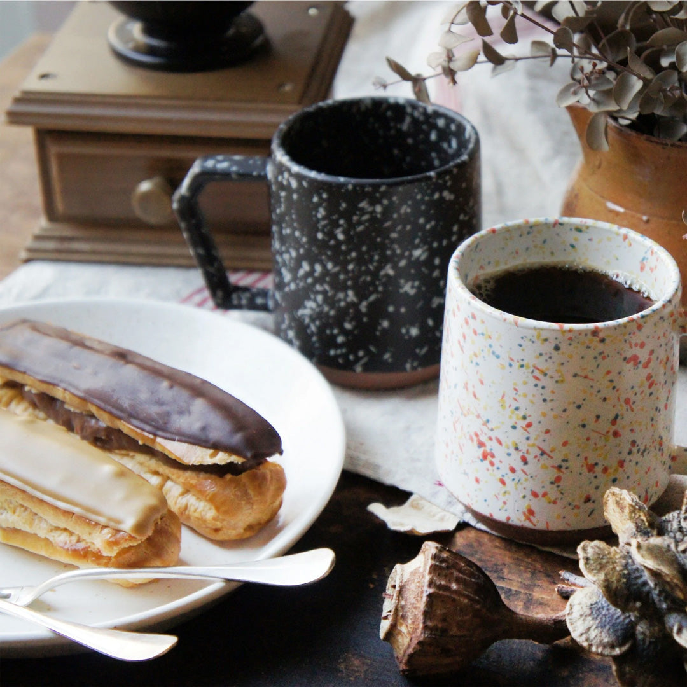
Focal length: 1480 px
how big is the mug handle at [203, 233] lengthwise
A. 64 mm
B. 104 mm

A

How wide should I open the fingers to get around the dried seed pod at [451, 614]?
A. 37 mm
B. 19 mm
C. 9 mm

A

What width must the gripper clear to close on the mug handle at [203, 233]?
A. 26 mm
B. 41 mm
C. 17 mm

B

